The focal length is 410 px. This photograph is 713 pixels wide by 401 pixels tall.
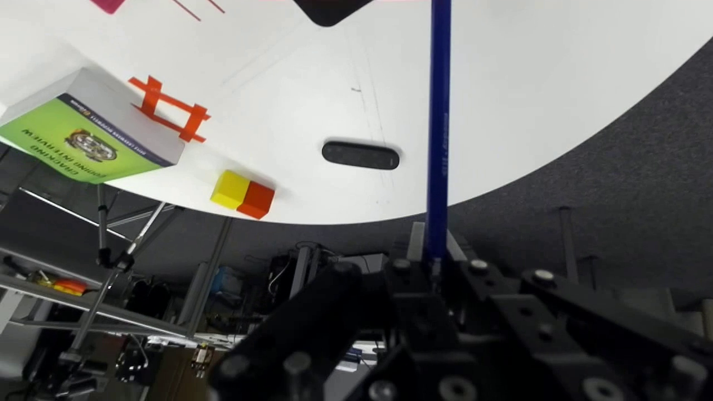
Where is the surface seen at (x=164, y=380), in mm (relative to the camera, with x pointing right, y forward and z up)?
(-2098, 4389, -1945)

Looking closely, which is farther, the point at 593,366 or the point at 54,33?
the point at 54,33

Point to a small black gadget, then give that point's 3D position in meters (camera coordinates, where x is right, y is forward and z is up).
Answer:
[361, 156], at (0.007, 0.598, 0.068)

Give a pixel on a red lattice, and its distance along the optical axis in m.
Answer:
[176, 103], 0.586 m

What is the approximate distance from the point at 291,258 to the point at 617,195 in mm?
2341

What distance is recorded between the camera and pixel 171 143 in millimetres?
653

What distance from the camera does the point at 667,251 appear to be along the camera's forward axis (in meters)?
2.228

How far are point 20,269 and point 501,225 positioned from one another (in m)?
2.599

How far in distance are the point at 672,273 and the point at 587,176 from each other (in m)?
1.231

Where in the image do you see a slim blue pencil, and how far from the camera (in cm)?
[438, 128], 14.6 cm

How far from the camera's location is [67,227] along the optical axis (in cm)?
205.4

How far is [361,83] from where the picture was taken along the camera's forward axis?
48.8 cm

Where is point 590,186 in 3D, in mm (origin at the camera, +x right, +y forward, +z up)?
(1065, 1843, 70)

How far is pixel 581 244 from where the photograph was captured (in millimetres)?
2308

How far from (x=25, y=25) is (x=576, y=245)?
2.524 meters

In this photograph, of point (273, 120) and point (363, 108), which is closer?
point (363, 108)

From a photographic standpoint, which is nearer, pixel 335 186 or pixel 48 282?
pixel 335 186

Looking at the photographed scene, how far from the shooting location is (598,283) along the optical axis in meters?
2.720

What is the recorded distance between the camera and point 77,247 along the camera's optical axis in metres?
2.068

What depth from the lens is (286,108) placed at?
1.809 feet
